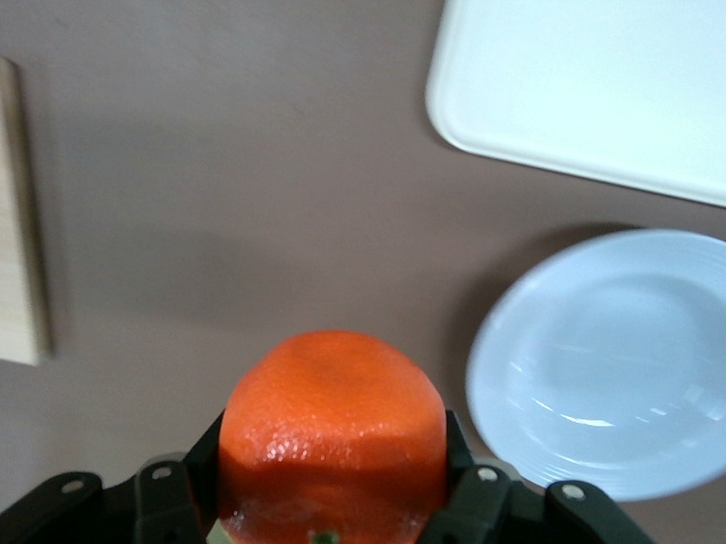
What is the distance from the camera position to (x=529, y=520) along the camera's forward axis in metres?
0.102

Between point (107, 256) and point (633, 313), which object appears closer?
point (633, 313)

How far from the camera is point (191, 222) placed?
1.081ft

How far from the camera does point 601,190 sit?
0.297 metres

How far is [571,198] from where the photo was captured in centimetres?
30.1

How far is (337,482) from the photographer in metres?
0.117

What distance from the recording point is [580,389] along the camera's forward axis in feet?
1.134

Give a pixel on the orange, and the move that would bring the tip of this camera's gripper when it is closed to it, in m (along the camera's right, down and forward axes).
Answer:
(331, 424), offset (0.001, -0.022, -0.045)

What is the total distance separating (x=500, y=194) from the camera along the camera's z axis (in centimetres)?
30.4

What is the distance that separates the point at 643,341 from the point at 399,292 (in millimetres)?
187

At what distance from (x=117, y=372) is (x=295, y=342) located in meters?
0.315

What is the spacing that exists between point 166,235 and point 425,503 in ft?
0.945

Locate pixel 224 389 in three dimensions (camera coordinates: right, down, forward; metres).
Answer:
(-0.124, 0.098, 0.380)

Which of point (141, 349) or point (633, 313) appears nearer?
point (633, 313)

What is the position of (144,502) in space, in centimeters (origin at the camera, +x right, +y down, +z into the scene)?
(-5.1, 5.2, 10.0)

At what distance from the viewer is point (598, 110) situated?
27.7cm

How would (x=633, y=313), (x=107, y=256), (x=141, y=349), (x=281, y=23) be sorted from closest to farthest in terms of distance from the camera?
(x=281, y=23), (x=633, y=313), (x=107, y=256), (x=141, y=349)

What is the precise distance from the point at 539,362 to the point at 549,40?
0.726ft
